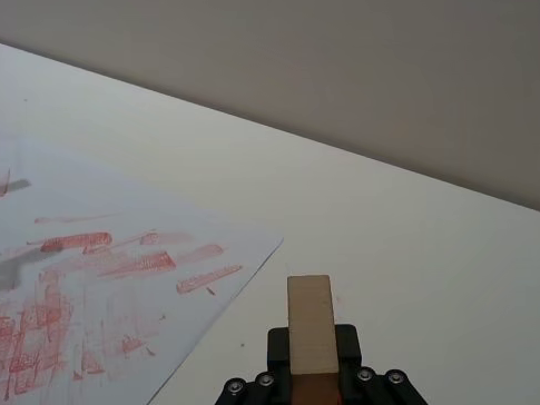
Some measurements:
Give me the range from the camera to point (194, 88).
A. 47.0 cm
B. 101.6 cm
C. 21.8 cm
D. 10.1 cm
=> A
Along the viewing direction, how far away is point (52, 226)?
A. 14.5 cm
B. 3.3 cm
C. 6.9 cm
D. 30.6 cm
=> D
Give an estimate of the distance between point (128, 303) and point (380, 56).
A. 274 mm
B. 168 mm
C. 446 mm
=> A
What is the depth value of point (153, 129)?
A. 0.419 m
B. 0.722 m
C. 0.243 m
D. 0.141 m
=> A
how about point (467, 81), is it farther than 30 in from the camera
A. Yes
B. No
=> B
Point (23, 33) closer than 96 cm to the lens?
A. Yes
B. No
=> A
